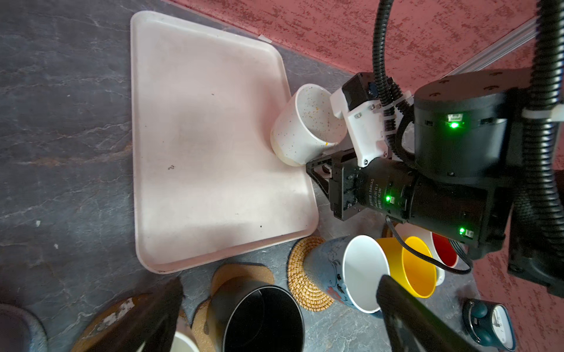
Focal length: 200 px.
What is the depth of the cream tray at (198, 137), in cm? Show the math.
Physical size ≈ 38.5 cm
Edges: (220, 30), (227, 257)
Size in the image = √((227 − 220)² + (257 − 30)²) = 227 px
Distance = focal length × physical size ÷ size in the image = 200 × 38.5 ÷ 227 = 33.9 cm
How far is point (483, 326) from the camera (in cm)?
43.5
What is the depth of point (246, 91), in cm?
37.9
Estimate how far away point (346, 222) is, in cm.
39.9
